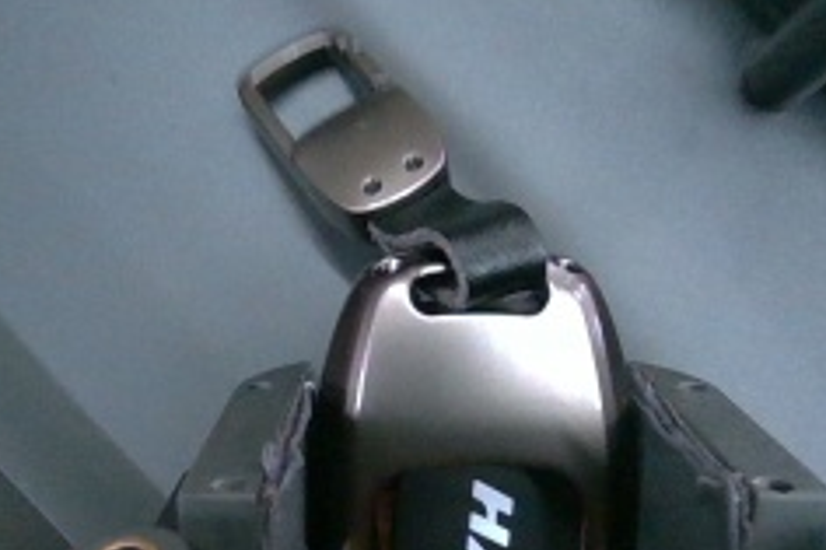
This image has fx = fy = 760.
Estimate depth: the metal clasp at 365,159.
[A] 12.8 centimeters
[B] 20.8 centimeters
[A] 12.8 centimeters

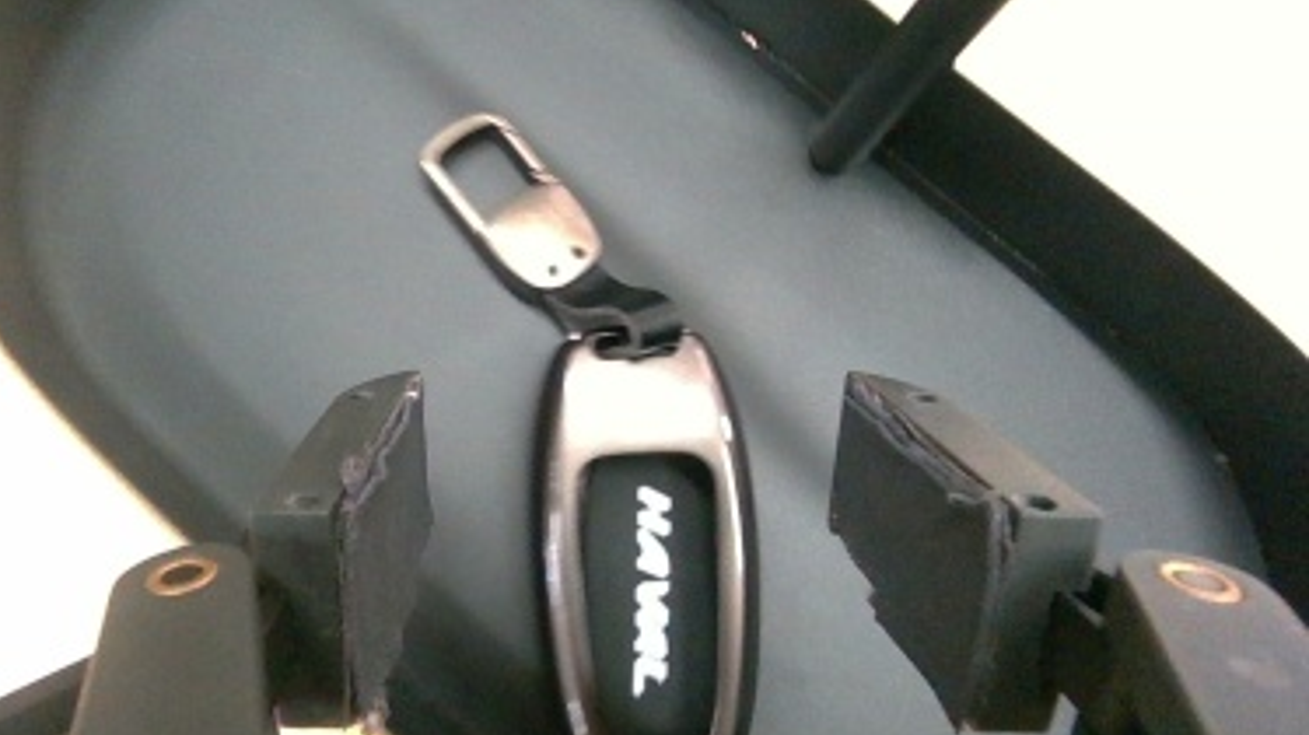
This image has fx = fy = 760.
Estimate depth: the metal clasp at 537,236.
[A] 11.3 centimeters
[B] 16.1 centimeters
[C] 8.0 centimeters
[B] 16.1 centimeters

